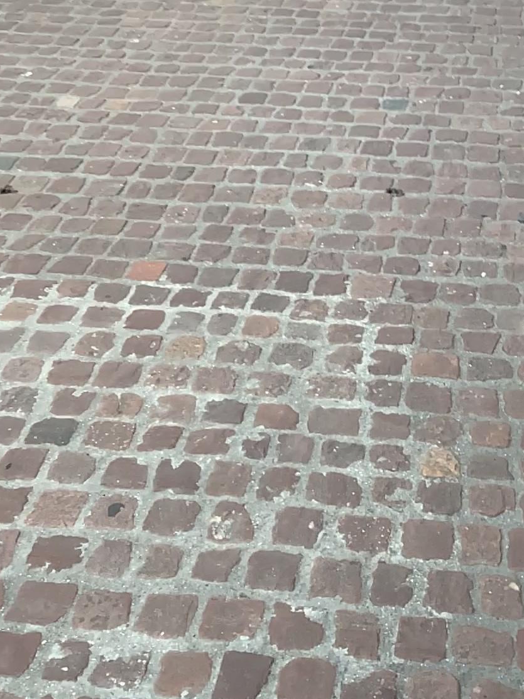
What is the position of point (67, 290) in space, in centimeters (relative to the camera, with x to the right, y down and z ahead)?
(-50, -16, 265)

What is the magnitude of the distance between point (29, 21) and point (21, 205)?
1620 mm

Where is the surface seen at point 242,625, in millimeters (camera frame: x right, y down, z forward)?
(-32, 469, 1767)

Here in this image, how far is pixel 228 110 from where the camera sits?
3.47 metres

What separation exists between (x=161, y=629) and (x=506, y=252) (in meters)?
1.40

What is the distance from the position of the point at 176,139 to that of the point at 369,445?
5.23ft

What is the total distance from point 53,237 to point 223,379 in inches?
33.3

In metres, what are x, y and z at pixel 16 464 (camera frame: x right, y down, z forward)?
(-0.50, 0.23, 2.13)

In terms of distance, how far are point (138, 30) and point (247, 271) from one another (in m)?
1.90

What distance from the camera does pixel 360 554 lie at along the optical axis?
6.14ft

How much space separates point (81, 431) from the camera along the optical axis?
7.22ft

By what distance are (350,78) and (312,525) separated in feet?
7.13

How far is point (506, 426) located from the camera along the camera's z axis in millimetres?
2108

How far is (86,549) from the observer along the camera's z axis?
1.93 metres

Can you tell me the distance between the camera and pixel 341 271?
104 inches

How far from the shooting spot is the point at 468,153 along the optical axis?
312 cm

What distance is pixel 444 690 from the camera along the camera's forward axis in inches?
64.1

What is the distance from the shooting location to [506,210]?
2823mm
